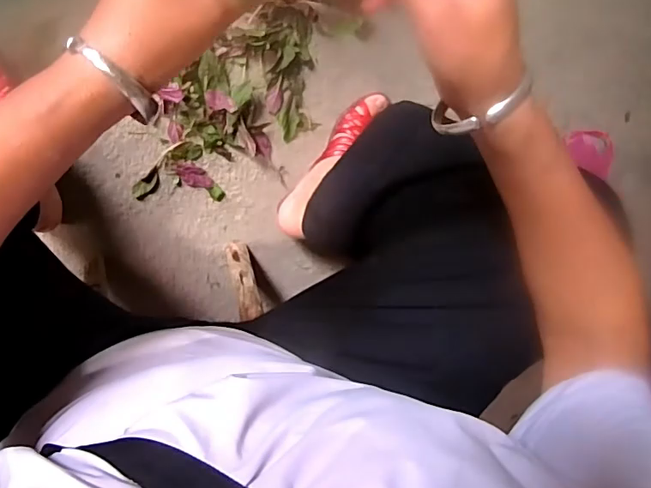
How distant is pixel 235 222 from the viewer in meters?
0.715

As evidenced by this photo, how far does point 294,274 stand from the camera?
2.550 ft

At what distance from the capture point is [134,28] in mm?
195

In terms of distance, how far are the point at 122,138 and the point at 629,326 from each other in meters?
0.581

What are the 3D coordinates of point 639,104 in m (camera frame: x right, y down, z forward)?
(0.675, -0.277, 0.955)

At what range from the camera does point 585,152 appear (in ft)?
2.855

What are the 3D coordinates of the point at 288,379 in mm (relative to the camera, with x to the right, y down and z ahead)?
(-19, 72, 273)

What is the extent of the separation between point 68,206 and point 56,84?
0.487 m

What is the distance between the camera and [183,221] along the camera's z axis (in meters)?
0.687

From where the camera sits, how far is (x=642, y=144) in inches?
39.08

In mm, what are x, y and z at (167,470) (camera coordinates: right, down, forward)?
(-65, 97, 201)

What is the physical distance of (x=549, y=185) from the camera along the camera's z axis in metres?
0.272

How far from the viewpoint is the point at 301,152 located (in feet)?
2.324

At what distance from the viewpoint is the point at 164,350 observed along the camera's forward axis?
0.328m
